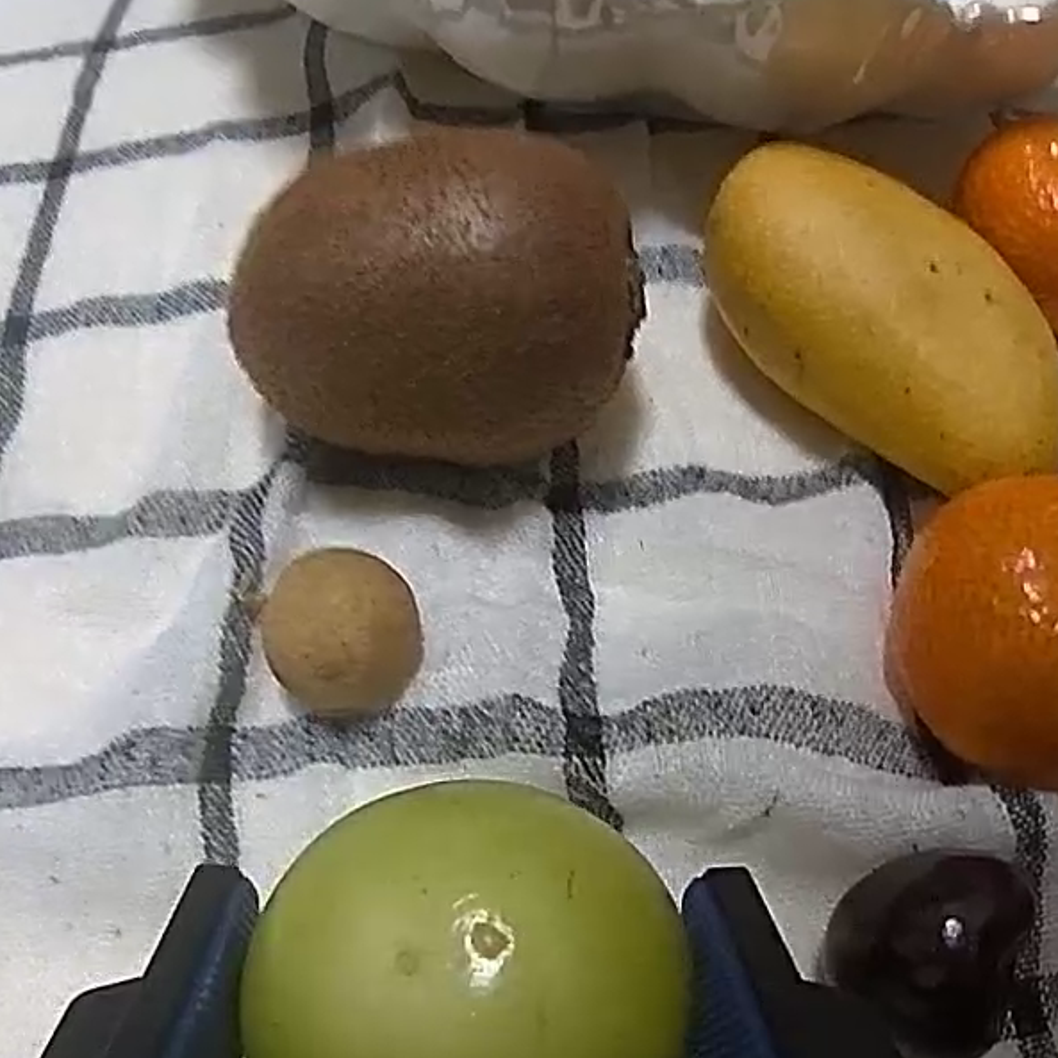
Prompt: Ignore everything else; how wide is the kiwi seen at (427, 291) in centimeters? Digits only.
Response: 6.1

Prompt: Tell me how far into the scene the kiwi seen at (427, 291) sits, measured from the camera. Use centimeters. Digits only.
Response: 14.7

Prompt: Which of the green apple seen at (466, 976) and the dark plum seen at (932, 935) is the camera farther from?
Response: dark plum

